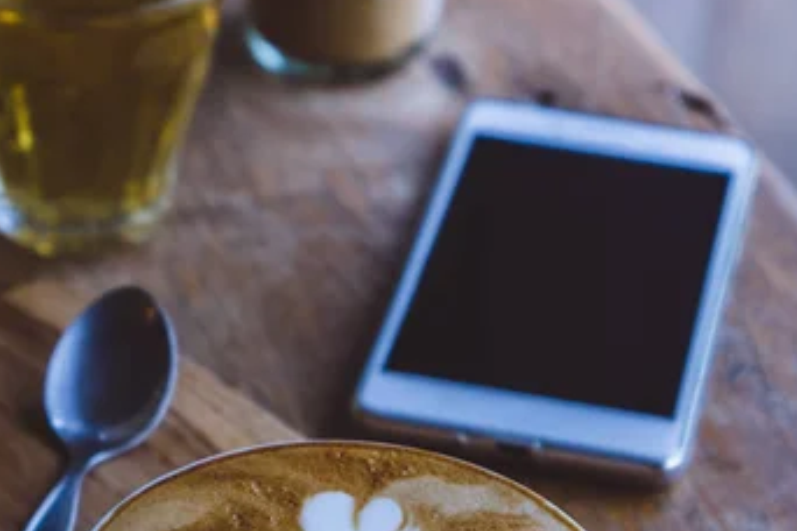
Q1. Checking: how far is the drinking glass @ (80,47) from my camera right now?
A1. approximately 69.5 centimetres

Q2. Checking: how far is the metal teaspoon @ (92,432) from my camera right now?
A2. approximately 65.3 centimetres

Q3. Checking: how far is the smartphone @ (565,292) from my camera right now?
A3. approximately 70.4 centimetres

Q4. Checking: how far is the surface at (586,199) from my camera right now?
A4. approximately 73.7 centimetres

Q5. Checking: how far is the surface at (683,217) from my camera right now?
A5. approximately 73.2 centimetres

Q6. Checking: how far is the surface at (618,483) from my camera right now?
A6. approximately 65.6 centimetres

